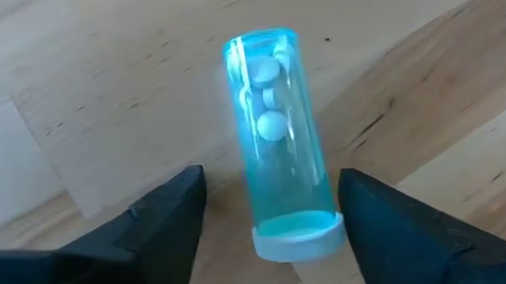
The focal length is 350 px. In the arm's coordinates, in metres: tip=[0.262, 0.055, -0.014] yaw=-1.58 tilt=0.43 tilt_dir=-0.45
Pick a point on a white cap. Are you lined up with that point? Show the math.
White cap: at (294, 247)
Where the gripper would land: (277, 184)
Error right in the picture ≈ -0.001 m
Error up in the picture ≈ -0.015 m
Picture right, in the arm's axes = (cos(yaw), sin(yaw)) = (cos(-1.58), sin(-1.58)) = (-0.009, -1.000)
Picture up, in the arm's axes = (-sin(yaw), cos(yaw)) = (1.000, -0.009)
Move = error right × picture right + error up × picture up = -0.001 × (-0.009, -1.000) + (-0.015) × (1.000, -0.009) = (-0.015, 0.001) m
Target = tip + move = (0.262, 0.055) + (-0.015, 0.001) = (0.247, 0.056) m
Length of the move = √((-0.015)² + 0.001²) = 0.015 m
Lined up (within 0.02 m)? 0.015 < 0.02, so yes
